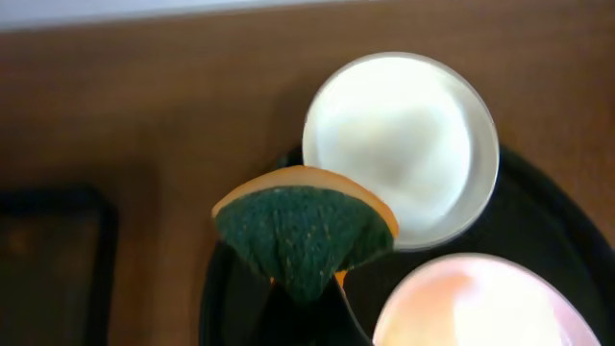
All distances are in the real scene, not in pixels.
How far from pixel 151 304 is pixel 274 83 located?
26.4 centimetres

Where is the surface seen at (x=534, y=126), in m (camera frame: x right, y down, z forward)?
(0.260, -0.054, 0.355)

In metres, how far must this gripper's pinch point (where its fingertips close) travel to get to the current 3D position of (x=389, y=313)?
0.20

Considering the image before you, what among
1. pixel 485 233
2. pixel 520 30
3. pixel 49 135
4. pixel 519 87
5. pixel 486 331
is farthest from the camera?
pixel 520 30

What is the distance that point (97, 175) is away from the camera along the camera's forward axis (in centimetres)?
32.2

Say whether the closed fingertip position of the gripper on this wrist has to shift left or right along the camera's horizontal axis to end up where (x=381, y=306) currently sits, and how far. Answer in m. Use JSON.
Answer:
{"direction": "right", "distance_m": 0.065}

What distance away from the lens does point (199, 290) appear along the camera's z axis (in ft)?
0.91

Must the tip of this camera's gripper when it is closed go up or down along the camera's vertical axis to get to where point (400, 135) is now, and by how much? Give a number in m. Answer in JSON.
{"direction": "up", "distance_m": 0.074}

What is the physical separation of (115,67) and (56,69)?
0.235 feet

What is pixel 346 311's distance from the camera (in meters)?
0.07

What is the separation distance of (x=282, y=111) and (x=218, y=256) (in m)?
0.17

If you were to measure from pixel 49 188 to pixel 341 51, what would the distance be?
1.143ft

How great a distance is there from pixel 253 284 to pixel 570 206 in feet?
1.01

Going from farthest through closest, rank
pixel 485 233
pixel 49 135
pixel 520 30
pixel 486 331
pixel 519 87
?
pixel 520 30, pixel 519 87, pixel 49 135, pixel 485 233, pixel 486 331

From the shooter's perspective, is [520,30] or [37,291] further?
[520,30]

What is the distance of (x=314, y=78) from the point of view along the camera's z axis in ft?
1.24

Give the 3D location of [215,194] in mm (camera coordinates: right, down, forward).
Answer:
(-94, 21, 316)

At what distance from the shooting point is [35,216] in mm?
299

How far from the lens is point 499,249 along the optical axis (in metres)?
0.29

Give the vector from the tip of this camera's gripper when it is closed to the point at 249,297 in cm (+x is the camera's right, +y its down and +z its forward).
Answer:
(-5.2, 7.6, 18.0)

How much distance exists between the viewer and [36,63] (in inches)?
14.98

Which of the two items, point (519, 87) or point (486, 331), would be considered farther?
point (519, 87)

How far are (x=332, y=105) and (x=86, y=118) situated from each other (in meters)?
0.28

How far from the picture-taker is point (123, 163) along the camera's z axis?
1.075ft

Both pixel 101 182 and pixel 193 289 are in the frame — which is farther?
pixel 101 182

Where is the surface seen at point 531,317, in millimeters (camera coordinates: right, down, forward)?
(194, 125, 267)

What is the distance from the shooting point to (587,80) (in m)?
0.38
